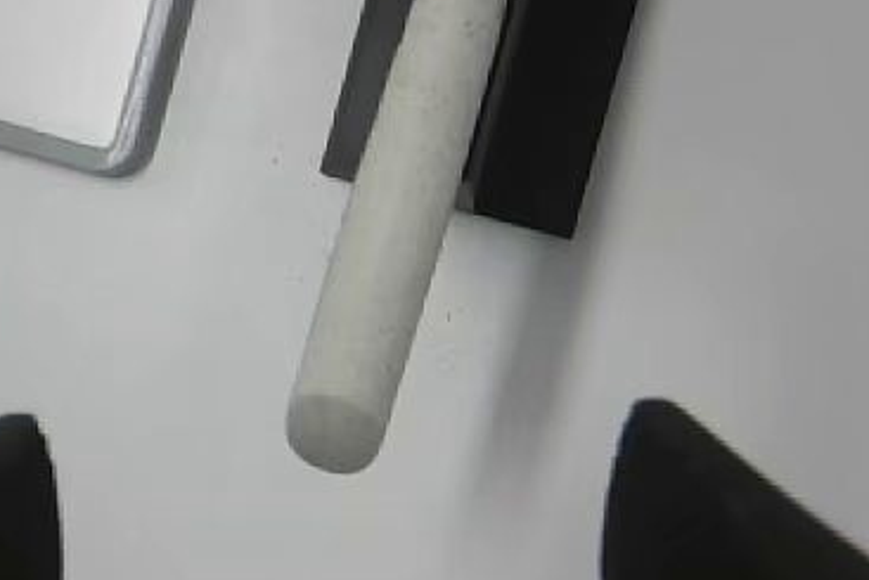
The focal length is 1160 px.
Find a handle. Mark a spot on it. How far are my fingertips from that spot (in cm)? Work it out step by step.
Where the fingertips would meet: at (335, 503), depth ~ 12.1 cm
Handle: at (384, 256), depth ~ 21.2 cm
Forward = object depth - fingertip depth = 21.2 - 12.1 = 9.1 cm
Right of the fingertips ~ 0.8 cm
Down from the fingertips ~ -2.6 cm
Distance = sqrt(forward**2 + right**2 + down**2) = sqrt(9.1**2 + 0.8**2 + (-2.6)**2) = 9.5 cm
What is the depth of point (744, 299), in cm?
34.5
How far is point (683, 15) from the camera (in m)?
0.35
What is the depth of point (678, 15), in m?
0.35
